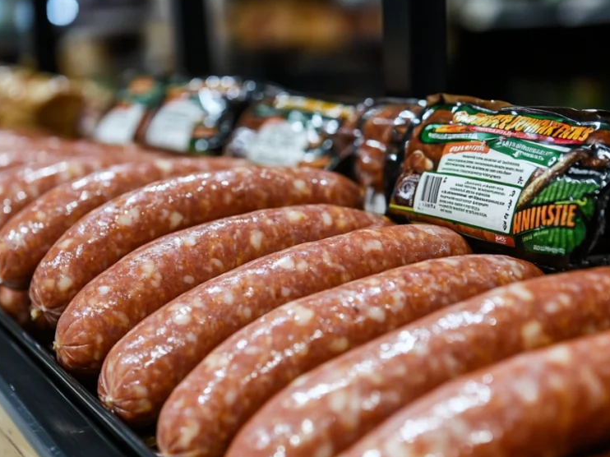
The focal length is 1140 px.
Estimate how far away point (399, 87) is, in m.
0.640
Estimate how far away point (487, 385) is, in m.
0.387
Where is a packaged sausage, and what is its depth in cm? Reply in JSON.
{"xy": [518, 178], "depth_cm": 49.7}
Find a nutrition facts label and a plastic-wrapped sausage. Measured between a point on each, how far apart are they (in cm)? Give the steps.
Nutrition facts label: at (474, 186), depth ≈ 51.4 cm
Plastic-wrapped sausage: at (318, 339), depth ≈ 44.0 cm
Gap in the image plane ≈ 9.5 cm
Depth gap = 51.4 - 44.0 = 7.4 cm
Distance = √(gap in the image plane² + depth gap²) = √(9.5² + 7.4²) = 12.0 cm
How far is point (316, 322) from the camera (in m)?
0.443
